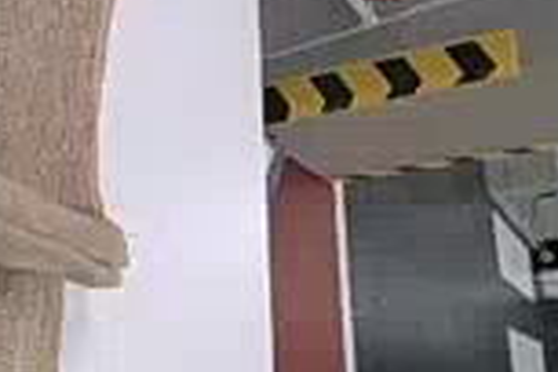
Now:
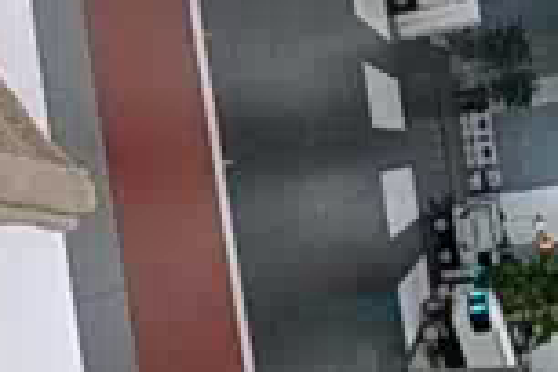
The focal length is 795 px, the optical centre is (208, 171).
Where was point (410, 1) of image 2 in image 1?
[557, 260]
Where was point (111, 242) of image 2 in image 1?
out of view
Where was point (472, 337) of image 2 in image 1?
out of view
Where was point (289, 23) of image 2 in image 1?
[436, 290]
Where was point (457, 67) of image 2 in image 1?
out of view
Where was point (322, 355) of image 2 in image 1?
out of view
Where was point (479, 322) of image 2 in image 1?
out of view
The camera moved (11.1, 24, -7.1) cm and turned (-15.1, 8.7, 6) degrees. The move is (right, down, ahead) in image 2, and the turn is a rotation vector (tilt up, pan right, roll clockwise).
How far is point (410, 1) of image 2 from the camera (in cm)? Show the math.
Same point in image 1: (557, 260)
Lens distortion: small
Without the rotation = (557, 260) rotated by (15.1, -8.7, -6) degrees = (420, 21)
Disparity in y = 21 - 1 = 20 px
Pixels from centre = 21 - 171 = -150 px
Depth = (focal length × move down - pixels from centre × move ahead) / disparity = (795 × 24 - (-150) × (-7.1)) / 20 = (19080 - 1065) / 20 = 18015 / 20 = 900.8 cm
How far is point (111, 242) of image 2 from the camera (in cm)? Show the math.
Same point in image 1: out of view, so can't triangulate
Depth by eye ≈ 235.2 cm
